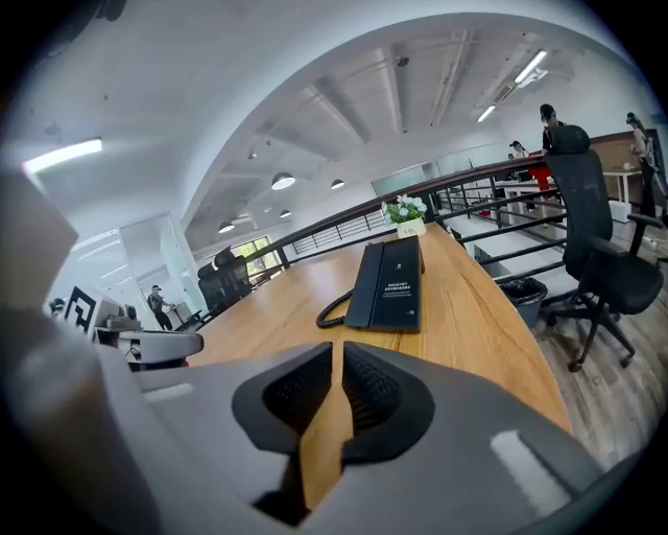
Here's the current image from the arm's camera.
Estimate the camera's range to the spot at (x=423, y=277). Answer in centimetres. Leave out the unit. 34.0
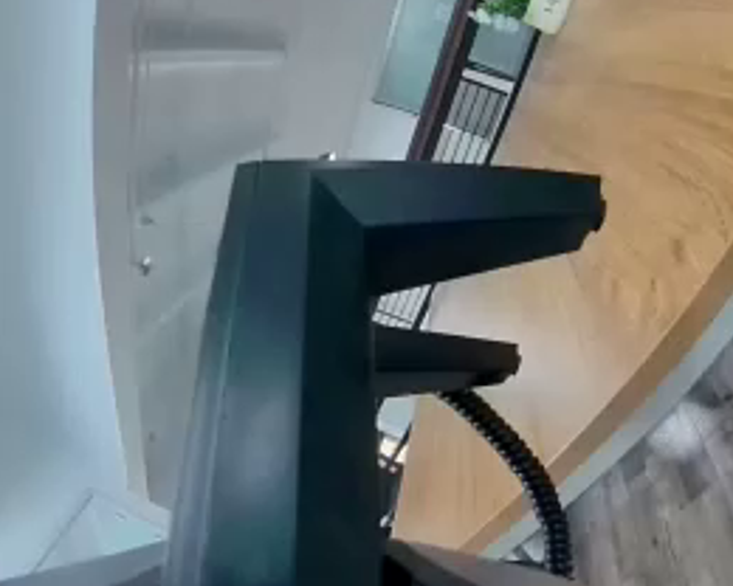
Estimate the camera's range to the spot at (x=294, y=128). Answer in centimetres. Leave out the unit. 584.3
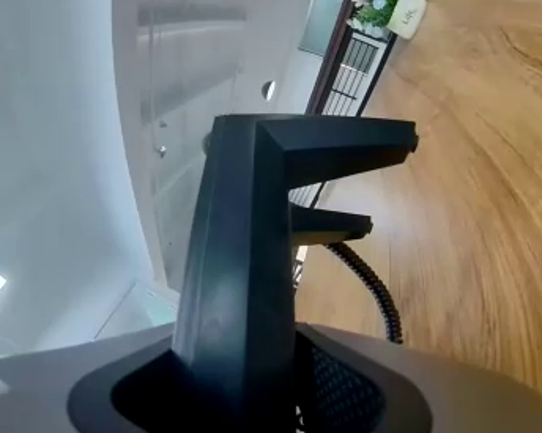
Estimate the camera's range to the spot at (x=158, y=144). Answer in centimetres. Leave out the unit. 350.4
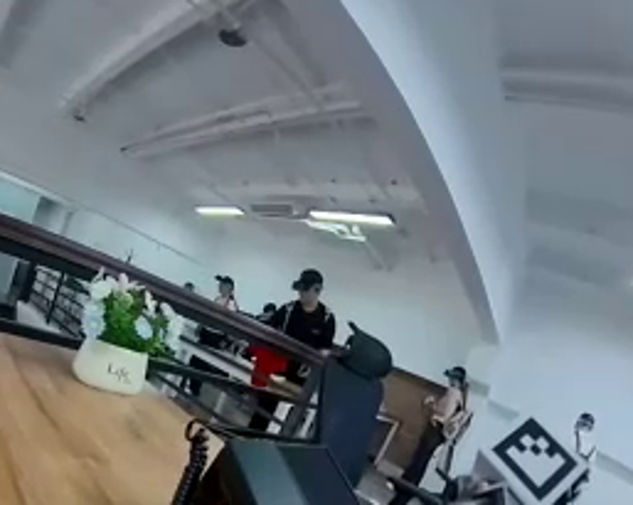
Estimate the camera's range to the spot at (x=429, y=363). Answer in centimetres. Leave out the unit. 503.0
